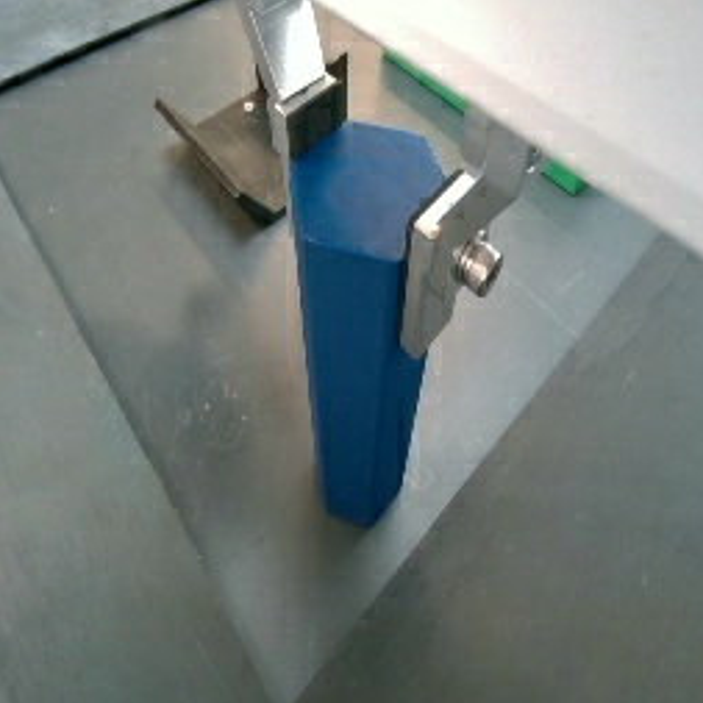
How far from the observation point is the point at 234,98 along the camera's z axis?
0.416 metres

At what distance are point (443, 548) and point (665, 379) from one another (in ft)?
0.403

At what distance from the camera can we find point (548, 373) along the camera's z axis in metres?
0.280

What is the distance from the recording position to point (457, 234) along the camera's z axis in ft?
0.356

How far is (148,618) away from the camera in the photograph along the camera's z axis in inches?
7.06

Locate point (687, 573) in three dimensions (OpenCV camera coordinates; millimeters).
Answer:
(106, 53, 137)

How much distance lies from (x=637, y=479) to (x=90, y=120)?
46.9 cm

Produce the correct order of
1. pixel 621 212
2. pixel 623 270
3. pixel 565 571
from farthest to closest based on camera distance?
pixel 621 212
pixel 623 270
pixel 565 571

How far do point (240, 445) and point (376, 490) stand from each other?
0.093 meters

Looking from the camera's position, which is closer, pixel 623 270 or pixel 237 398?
pixel 237 398

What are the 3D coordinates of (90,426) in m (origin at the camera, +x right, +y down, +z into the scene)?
(-0.140, 0.030, 0.228)

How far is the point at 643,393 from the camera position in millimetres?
209

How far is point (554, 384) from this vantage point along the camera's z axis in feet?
0.846

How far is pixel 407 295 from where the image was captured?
0.120 m

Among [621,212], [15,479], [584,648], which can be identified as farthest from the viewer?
[621,212]

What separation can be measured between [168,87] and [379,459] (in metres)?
0.386

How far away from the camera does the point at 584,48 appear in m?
0.068

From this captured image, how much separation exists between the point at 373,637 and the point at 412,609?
2.0 centimetres

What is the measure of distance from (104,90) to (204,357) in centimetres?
28.4

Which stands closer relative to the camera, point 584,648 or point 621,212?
point 584,648

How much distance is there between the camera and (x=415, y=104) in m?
0.416

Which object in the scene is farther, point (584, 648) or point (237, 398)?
point (237, 398)

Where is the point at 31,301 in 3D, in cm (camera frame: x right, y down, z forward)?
(-20.0, -2.4, 26.6)
